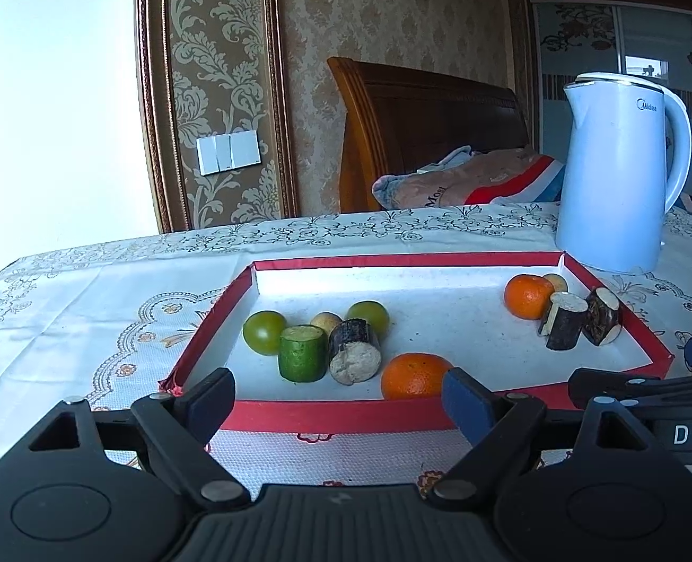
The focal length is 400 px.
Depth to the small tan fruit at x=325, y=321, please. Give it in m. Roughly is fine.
0.28 m
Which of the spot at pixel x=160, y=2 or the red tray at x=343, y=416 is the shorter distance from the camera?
the red tray at x=343, y=416
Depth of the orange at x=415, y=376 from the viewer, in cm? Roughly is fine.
21 cm
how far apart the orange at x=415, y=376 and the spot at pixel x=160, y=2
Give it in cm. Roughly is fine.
91 cm
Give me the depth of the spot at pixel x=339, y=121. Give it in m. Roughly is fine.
1.23 m
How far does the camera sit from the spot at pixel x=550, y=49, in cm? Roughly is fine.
276 cm
